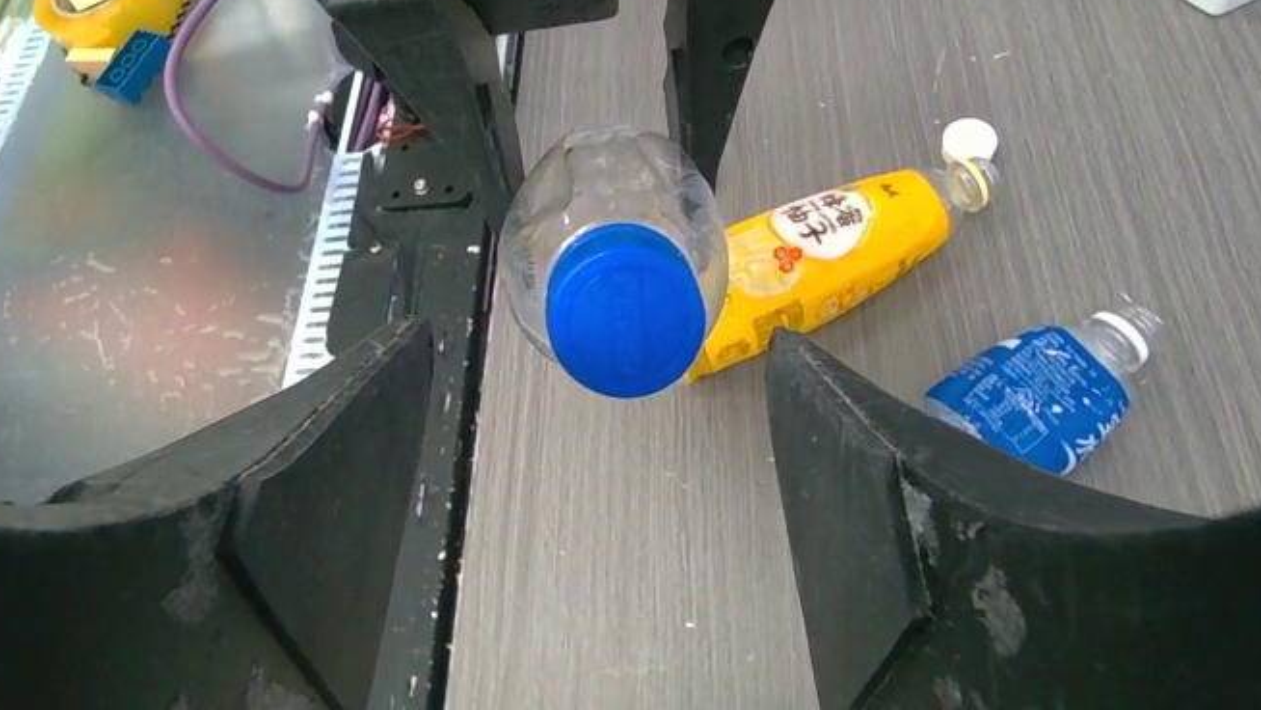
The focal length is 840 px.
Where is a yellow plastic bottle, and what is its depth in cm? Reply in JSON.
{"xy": [818, 251], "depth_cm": 44.5}
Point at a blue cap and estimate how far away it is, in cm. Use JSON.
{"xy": [625, 309], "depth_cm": 14.8}
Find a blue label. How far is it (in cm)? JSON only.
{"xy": [1034, 392], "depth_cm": 38.2}
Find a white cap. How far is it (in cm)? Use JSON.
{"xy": [970, 136], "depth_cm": 50.0}
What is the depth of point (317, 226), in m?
0.600
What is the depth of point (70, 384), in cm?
58.1
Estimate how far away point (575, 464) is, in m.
0.477
